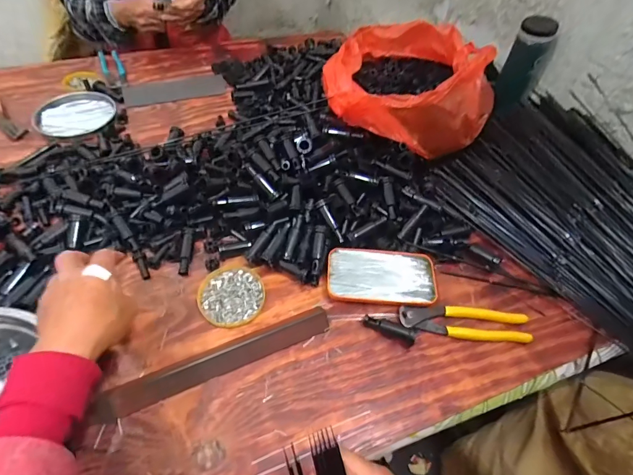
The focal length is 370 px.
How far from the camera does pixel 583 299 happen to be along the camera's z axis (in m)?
0.506

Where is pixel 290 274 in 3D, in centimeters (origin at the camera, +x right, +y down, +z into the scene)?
(-3.6, 5.1, 50.8)

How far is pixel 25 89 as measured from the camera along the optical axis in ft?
2.394

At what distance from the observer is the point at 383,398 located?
1.380ft

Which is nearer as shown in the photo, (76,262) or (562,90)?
(76,262)

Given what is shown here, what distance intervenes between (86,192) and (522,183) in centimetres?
67.2

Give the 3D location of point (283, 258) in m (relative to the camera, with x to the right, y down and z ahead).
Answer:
(-0.045, 0.029, 0.509)

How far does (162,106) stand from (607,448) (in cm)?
95.9

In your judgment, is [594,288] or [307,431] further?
[594,288]

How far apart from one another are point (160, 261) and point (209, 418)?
0.715 feet

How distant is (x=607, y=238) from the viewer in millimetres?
532

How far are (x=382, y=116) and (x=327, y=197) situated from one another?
0.485ft

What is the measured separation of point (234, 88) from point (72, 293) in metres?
0.567

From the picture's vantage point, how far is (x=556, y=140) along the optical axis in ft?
2.004

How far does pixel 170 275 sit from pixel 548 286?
0.524 metres

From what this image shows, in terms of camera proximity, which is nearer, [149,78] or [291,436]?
[291,436]

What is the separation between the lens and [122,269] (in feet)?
1.618

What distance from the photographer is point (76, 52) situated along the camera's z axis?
1384 millimetres

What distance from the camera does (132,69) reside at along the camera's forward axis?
0.813 meters

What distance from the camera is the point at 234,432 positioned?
391mm

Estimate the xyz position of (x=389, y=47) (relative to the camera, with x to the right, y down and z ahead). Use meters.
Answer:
(0.145, -0.376, 0.733)

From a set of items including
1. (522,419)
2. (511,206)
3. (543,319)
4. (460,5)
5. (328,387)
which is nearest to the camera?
(328,387)

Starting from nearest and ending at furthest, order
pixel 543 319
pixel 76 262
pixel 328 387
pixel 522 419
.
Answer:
pixel 76 262 → pixel 328 387 → pixel 543 319 → pixel 522 419
